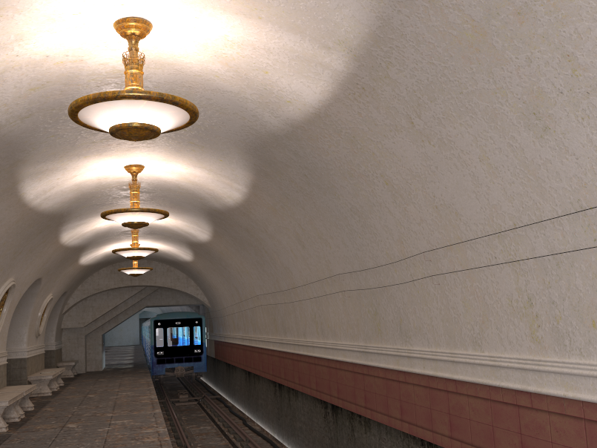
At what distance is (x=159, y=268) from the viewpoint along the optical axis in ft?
78.3

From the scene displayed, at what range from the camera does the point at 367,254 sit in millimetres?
7716

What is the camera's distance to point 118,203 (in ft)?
41.5

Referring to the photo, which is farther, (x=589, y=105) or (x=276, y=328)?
(x=276, y=328)

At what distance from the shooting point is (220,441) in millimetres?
15246

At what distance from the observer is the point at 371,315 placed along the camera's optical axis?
8.18 m

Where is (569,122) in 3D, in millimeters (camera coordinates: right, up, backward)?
(1576, 589, -3881)

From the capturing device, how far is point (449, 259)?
592 centimetres

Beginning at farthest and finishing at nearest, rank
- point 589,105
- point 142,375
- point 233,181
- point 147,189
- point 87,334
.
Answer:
point 87,334 > point 142,375 > point 147,189 > point 233,181 > point 589,105

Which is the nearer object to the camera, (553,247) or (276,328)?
(553,247)

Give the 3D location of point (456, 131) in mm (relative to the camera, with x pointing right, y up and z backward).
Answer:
(1156, 676, -4858)

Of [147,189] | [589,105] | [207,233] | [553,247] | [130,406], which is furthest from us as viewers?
[207,233]

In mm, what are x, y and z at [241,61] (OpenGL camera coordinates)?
(-505, 1435, -5804)

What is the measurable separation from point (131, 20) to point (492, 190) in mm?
3065

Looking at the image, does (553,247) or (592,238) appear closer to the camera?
(592,238)

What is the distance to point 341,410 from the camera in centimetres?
989

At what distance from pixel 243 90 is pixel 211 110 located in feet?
2.83

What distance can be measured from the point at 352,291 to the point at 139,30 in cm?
466

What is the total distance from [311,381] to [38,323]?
9.68 m

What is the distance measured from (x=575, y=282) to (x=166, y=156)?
635 cm

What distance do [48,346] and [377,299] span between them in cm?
1733

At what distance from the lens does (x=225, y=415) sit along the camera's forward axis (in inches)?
674

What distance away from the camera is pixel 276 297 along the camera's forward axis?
1312cm
